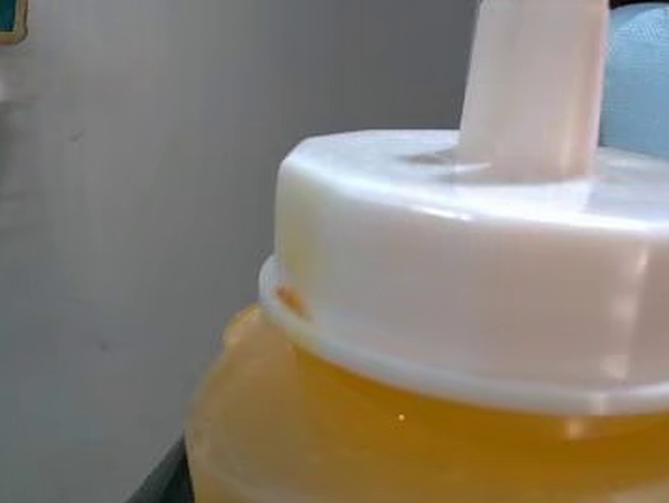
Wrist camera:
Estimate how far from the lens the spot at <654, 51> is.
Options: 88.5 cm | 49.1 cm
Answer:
88.5 cm
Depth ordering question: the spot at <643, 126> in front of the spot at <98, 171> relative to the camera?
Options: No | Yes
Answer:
No
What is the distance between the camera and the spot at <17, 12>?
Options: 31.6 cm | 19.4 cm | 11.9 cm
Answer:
31.6 cm
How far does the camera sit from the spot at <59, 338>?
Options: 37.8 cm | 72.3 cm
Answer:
37.8 cm
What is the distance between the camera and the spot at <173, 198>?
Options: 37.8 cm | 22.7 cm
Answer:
37.8 cm
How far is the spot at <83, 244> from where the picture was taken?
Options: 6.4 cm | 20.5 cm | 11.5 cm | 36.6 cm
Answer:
36.6 cm
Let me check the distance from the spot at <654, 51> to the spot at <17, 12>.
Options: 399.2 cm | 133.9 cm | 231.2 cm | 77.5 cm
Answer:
77.5 cm
